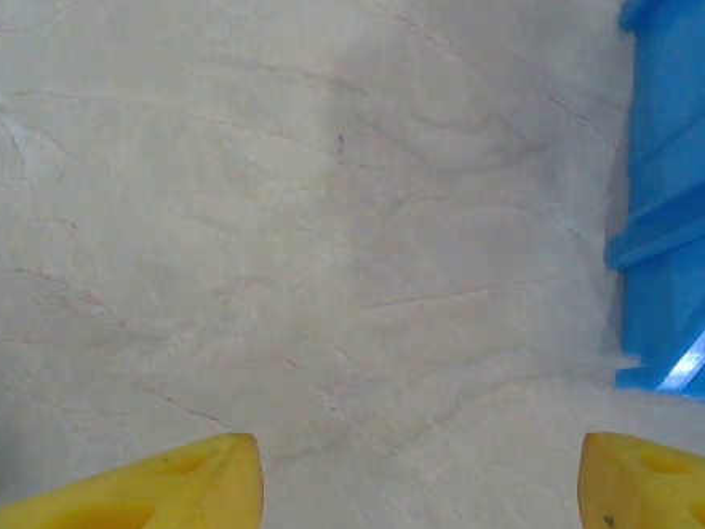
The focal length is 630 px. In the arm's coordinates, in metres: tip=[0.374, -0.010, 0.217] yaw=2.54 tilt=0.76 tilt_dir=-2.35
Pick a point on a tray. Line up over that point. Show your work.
Tray: at (696, 165)
Going straight down, the gripper lands at: (345, 435)
Error right in the picture ≈ 0.133 m
Error up in the picture ≈ 0.102 m
Picture right, in the arm's axes = (cos(yaw), sin(yaw)) = (cos(2.54), sin(2.54)) = (-0.824, 0.566)
Picture up, in the arm's axes = (-sin(yaw), cos(yaw)) = (-0.566, -0.824)
Move = error right * picture right + error up * picture up = 0.133 * (-0.824, 0.566) + 0.102 * (-0.566, -0.824) = (-0.167, -0.009) m
New position = tip + move = (0.374, -0.010) + (-0.167, -0.009) = (0.207, -0.019) m
Length of the move = sqrt((-0.167)^2 + (-0.009)^2) = 0.167 m
Lined up before moving (within 0.02 m)? 0.167 >= 0.02, so no
